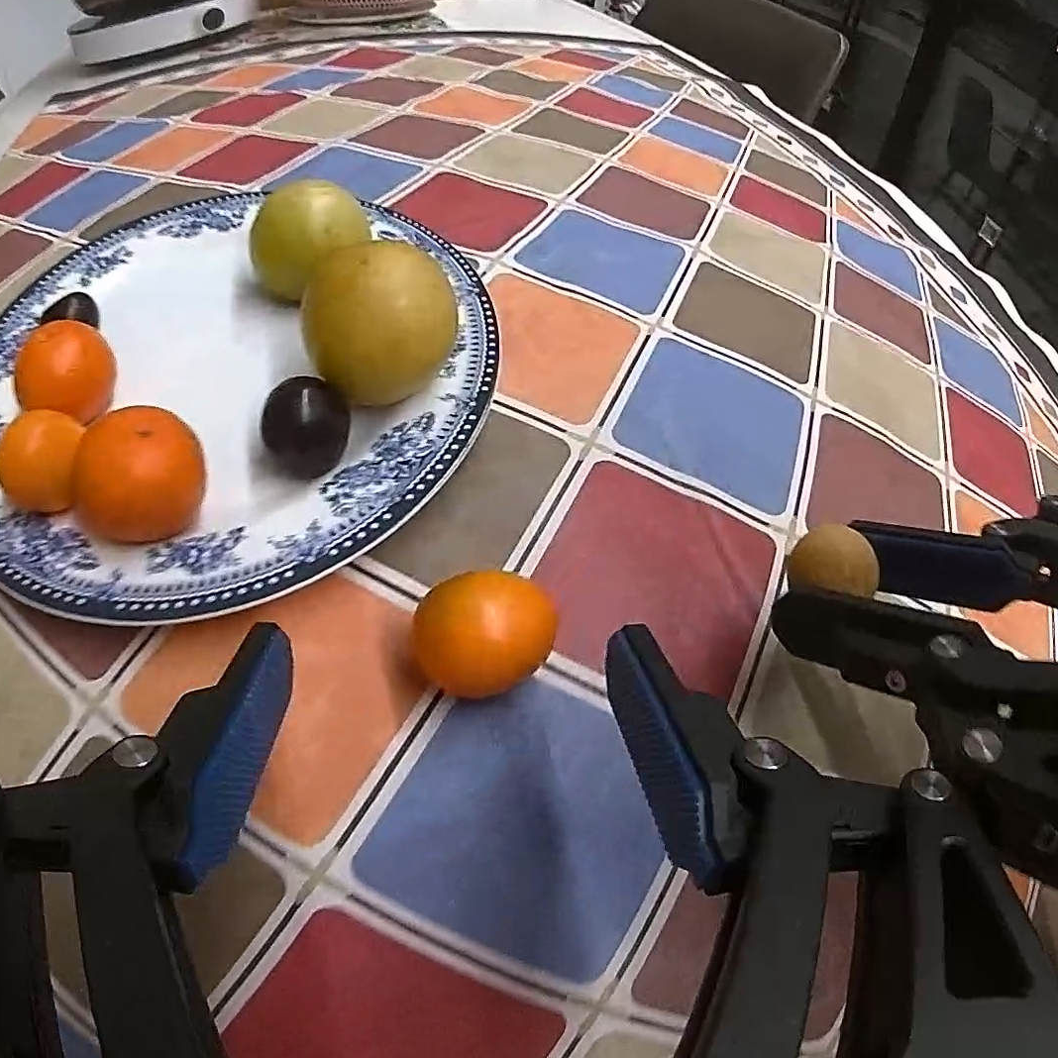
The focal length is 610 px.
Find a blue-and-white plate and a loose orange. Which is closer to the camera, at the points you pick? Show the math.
Blue-and-white plate: at (417, 490), depth ~ 17.0 cm
Loose orange: at (483, 634), depth ~ 13.3 cm
Comparison: 13.3 < 17.0
Answer: loose orange
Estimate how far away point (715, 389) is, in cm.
22.0
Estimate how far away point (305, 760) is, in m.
0.138
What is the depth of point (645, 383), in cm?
21.9
